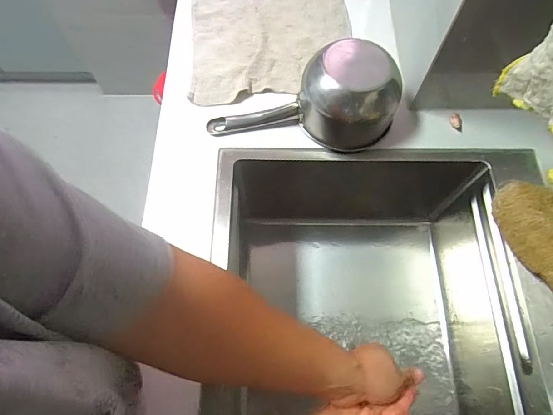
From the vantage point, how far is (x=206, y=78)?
0.57 metres

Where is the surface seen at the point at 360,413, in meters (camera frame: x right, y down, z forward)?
(0.086, 0.210, 0.361)

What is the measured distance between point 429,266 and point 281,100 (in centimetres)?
40.4

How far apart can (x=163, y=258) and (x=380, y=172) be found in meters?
0.38

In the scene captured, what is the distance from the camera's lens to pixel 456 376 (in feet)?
1.89

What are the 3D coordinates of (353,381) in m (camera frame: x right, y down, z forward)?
(0.075, 0.168, 0.343)

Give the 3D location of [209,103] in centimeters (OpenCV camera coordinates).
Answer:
(-10.0, -15.5, 55.3)

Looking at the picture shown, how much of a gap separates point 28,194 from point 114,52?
1449 mm

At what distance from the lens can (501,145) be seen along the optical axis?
0.54 meters

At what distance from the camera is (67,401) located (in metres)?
0.17

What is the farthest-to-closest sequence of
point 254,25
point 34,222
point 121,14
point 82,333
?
point 121,14
point 254,25
point 82,333
point 34,222

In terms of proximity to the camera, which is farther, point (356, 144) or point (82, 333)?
point (356, 144)

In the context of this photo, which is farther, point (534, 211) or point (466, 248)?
point (466, 248)

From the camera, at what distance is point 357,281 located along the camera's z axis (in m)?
0.72

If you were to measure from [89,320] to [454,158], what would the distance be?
0.50m

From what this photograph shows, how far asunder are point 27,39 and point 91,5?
329 mm

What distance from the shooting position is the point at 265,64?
1.902 ft

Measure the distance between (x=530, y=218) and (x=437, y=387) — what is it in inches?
12.72

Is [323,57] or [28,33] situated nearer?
[323,57]

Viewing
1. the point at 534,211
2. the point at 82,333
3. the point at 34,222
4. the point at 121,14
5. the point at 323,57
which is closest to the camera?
the point at 34,222

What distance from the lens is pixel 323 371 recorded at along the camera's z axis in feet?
1.08

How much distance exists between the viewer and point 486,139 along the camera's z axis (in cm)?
54.1

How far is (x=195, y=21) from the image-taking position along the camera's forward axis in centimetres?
62.6
